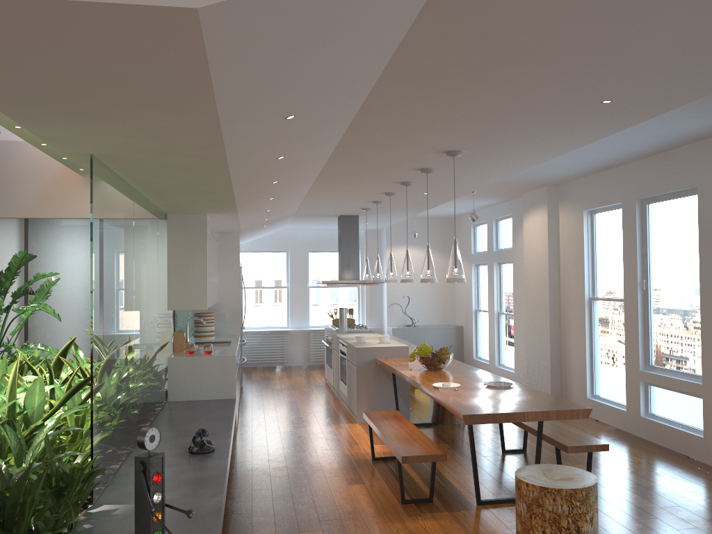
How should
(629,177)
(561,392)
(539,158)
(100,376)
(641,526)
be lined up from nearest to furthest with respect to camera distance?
1. (100,376)
2. (641,526)
3. (539,158)
4. (629,177)
5. (561,392)

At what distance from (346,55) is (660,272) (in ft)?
15.0

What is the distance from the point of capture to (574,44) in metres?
2.55

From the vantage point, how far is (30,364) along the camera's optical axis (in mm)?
5102

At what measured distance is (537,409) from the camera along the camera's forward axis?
402cm

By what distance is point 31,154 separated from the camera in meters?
6.58

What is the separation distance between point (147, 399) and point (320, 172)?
241 centimetres

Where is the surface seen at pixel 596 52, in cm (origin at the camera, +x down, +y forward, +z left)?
(-92, 264, -103)

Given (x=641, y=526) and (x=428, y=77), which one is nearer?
(x=428, y=77)

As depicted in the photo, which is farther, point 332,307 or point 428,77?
point 332,307

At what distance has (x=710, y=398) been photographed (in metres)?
5.11

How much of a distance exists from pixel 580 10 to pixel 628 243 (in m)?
4.47

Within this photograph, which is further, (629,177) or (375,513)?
(629,177)

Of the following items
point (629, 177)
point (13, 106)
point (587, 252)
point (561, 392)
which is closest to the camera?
point (13, 106)

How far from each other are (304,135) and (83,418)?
234 centimetres

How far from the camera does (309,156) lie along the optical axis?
14.5 feet

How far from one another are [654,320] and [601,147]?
1.81 metres

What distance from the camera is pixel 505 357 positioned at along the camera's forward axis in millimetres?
9402

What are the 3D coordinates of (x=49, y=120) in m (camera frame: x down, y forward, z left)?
(-0.63, 2.67, 1.33)

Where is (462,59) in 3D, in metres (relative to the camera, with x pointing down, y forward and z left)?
(-0.91, 2.71, -0.47)

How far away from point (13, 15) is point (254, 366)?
10095 mm

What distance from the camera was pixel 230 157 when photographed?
11.6 ft

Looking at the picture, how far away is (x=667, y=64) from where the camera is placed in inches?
110
